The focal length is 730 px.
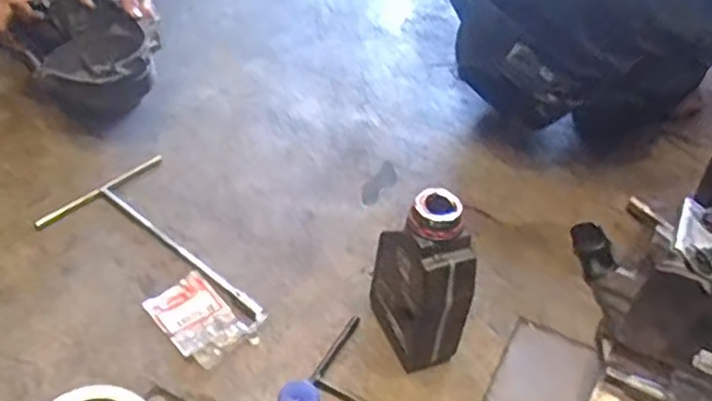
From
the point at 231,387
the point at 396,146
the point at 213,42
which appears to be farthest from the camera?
the point at 213,42

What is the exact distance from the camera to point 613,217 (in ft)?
3.728

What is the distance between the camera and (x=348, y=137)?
48.25 inches

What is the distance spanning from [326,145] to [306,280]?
1.058ft

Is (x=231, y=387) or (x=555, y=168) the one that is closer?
(x=231, y=387)

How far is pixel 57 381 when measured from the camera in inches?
31.40

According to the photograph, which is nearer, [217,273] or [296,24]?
[217,273]

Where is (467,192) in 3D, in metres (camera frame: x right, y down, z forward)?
(0.176, -0.013, 1.147)

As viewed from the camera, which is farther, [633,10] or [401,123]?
[401,123]

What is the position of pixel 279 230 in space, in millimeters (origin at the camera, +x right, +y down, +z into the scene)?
(-109, 42, 1028)

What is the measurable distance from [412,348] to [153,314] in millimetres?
316

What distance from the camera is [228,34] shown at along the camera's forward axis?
149.6cm

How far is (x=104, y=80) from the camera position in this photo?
1.069 meters

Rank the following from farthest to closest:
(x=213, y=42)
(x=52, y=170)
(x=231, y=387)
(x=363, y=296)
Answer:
1. (x=213, y=42)
2. (x=52, y=170)
3. (x=363, y=296)
4. (x=231, y=387)

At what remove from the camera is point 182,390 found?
0.810 metres

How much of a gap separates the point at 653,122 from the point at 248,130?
676 mm

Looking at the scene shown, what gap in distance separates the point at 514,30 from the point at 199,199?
570 millimetres

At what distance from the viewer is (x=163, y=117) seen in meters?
1.206

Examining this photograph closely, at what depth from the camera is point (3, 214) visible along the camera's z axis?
997 millimetres

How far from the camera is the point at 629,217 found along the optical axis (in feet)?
3.720

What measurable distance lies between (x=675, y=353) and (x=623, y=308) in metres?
0.049

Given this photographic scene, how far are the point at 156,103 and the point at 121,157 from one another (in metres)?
0.163

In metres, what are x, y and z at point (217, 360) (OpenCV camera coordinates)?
(-0.161, 0.185, 0.843)
